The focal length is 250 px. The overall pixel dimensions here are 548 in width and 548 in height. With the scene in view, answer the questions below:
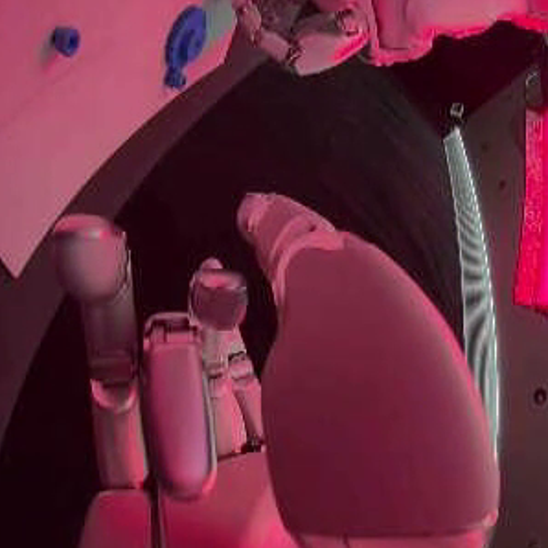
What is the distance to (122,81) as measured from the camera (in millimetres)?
185

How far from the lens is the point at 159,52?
20.9cm

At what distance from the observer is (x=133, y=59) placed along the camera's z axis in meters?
0.180

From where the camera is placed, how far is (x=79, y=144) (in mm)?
173

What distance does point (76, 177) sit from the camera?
7.50 inches

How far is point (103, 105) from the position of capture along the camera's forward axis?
0.179 metres

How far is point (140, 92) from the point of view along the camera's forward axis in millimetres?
223

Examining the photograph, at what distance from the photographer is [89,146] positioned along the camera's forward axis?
0.188 meters
